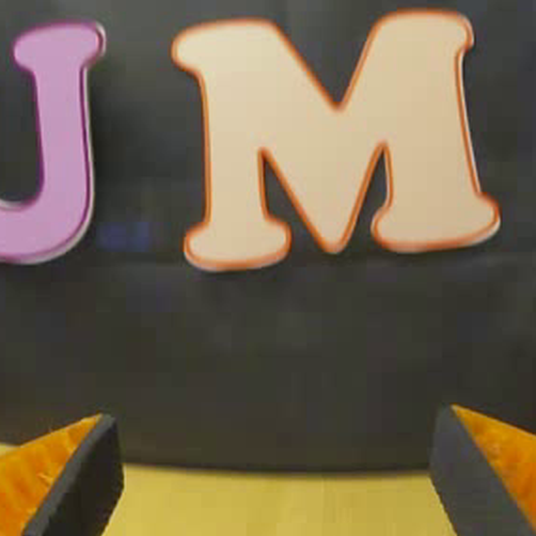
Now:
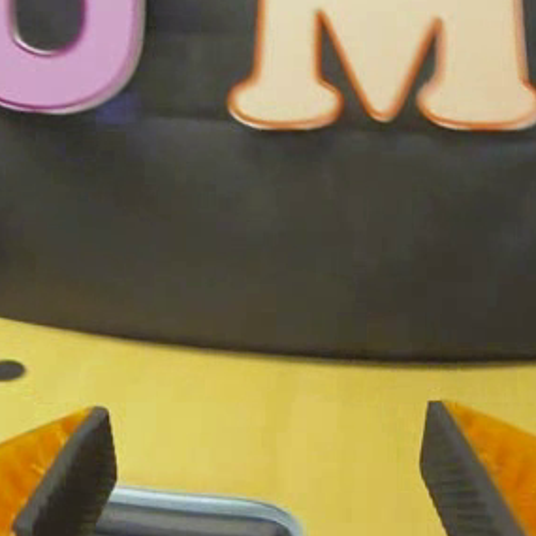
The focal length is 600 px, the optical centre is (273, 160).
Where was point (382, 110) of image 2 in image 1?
[333, 241]
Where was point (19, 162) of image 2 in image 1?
[0, 306]
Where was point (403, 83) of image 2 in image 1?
[352, 212]
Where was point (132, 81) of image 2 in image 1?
[91, 231]
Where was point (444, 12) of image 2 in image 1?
[388, 135]
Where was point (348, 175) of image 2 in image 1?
[310, 305]
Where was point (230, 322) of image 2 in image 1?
[216, 446]
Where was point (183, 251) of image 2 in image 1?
[162, 383]
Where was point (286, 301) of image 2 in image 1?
[267, 426]
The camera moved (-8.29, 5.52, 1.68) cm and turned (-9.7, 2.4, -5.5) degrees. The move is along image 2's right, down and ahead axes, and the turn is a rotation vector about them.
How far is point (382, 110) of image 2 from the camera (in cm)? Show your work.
Match in image 1: (333, 241)
Lens distortion: too large to triangulate
Depth ≈ 65.0 cm
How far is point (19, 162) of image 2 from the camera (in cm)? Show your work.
Match in image 1: (0, 306)
Lens distortion: too large to triangulate
Depth ≈ 70.0 cm
